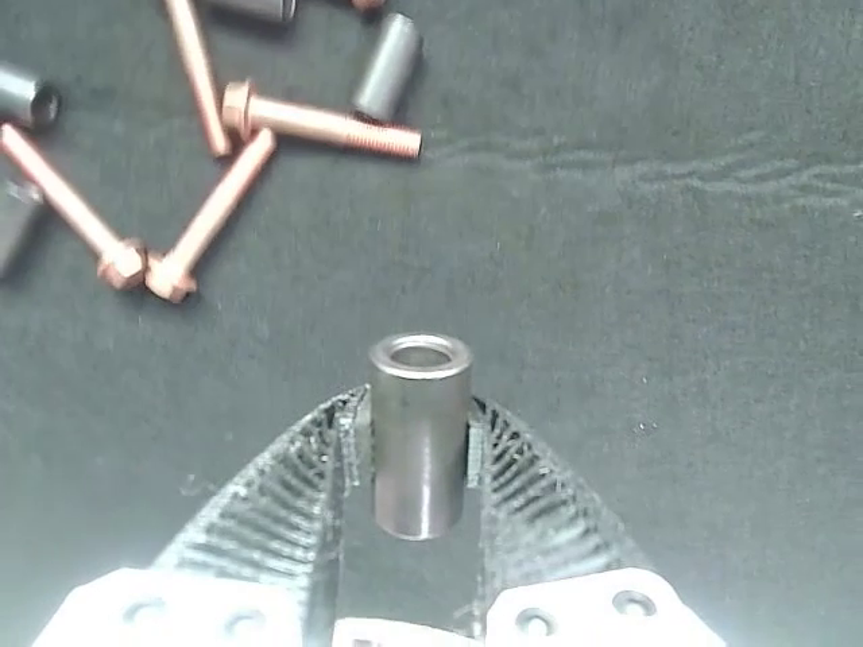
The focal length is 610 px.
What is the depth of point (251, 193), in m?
0.250
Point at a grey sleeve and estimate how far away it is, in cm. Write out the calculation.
Location: (421, 465)
Edges: (419, 333), (425, 539)
Apparent span = √((425 − 419)² + (539 − 333)²) = 206 px
Actual span ≈ 4.1 cm
Distance from the camera = focal length × actual span ÷ apparent span = 610 × 4.1 ÷ 206 = 12.1 cm
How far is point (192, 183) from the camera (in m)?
0.252
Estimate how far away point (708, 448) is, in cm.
25.1
